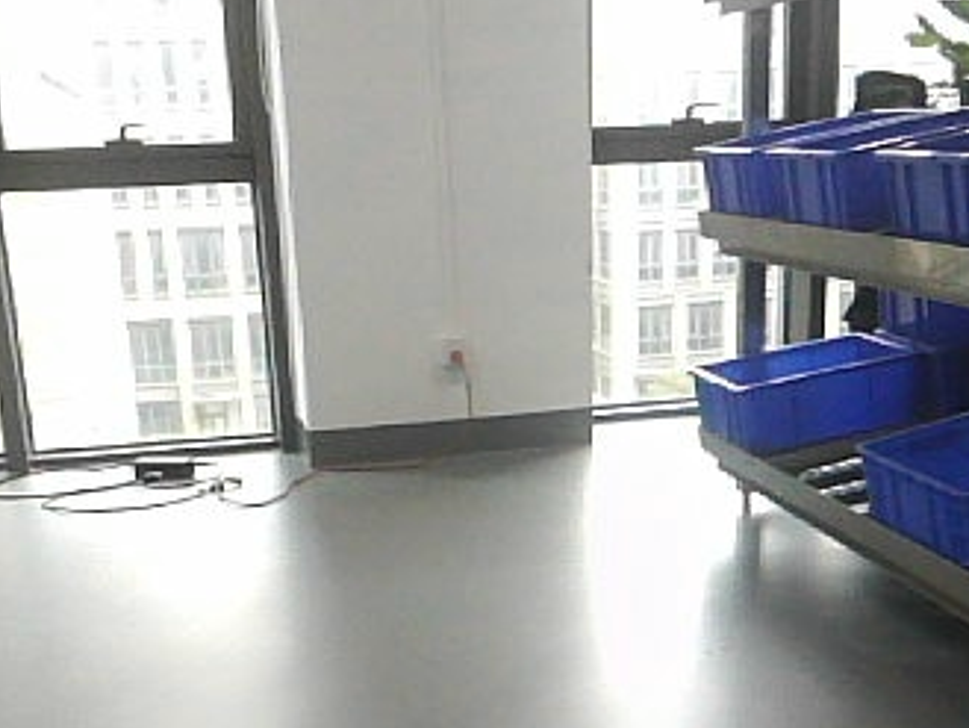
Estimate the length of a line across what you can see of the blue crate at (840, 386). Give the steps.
Actual size ≈ 50.5 cm
Opposite edges: (701, 416), (923, 369)
Size in the image = √((923 - 701)² + (416 - 369)²) = 227 px
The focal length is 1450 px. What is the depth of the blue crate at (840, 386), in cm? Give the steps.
Depth = focal length × actual size / size in the image = 1450 × 50.5 / 227 = 322.6 cm
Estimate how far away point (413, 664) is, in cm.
267.6
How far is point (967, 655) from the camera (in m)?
2.622
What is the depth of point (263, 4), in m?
3.942
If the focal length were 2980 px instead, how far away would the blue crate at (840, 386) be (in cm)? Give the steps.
Depth = focal length × actual size / size in the image = 2980 × 50.5 / 227 = 663.0 cm
